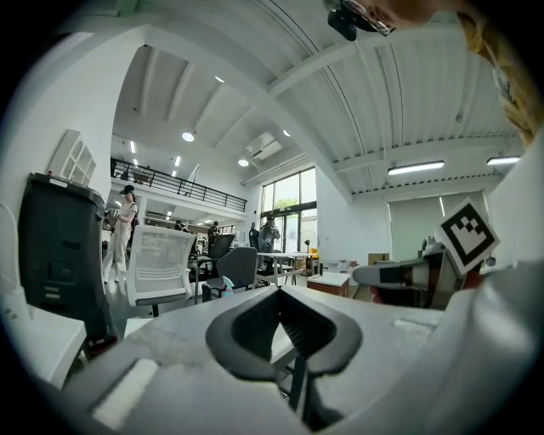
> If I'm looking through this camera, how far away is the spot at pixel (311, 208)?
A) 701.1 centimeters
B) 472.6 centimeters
B
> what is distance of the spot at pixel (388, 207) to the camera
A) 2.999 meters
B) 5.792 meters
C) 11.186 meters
A
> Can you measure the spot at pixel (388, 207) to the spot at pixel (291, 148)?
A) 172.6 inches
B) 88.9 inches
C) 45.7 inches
A
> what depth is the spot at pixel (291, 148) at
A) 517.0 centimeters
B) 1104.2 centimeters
A
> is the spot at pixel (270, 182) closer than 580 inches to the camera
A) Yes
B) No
A
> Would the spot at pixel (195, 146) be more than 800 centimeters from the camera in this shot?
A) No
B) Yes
A
